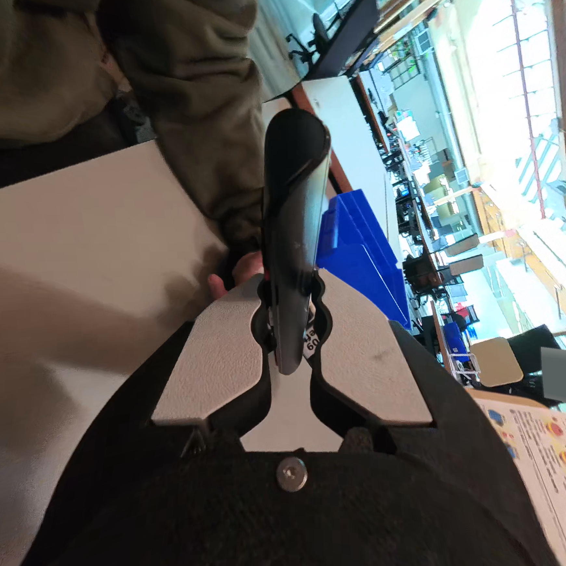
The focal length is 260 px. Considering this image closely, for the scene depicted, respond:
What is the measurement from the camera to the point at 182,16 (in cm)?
23.1

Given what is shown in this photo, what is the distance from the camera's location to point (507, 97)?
180.49 inches

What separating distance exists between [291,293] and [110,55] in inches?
11.93

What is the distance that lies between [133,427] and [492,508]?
0.076 m

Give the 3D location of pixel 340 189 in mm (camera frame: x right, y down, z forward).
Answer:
(184, -287, 814)

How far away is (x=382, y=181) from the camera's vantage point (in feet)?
4.739

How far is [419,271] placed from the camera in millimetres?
3444

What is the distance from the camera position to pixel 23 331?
0.162 meters

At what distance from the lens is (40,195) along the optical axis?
0.191 m

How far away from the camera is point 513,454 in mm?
369

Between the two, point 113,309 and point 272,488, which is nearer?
point 272,488

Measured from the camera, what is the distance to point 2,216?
6.76 inches

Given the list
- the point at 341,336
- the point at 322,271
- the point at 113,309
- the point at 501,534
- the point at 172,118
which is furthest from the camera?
the point at 172,118

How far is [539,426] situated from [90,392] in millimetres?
600

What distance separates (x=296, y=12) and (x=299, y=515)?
18.937 feet

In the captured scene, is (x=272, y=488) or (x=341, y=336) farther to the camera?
(x=341, y=336)

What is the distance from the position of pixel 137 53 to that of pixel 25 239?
0.638 ft

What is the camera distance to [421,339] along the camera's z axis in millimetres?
2408

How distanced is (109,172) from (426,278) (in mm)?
3978

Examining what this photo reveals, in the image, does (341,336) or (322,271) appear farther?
(322,271)

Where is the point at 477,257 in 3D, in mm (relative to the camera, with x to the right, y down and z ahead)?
(2118, -264, 2762)

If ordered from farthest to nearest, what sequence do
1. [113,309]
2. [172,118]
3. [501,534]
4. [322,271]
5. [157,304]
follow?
[172,118], [157,304], [113,309], [322,271], [501,534]

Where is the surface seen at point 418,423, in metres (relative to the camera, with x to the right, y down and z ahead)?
(0.033, 0.034, 0.060)
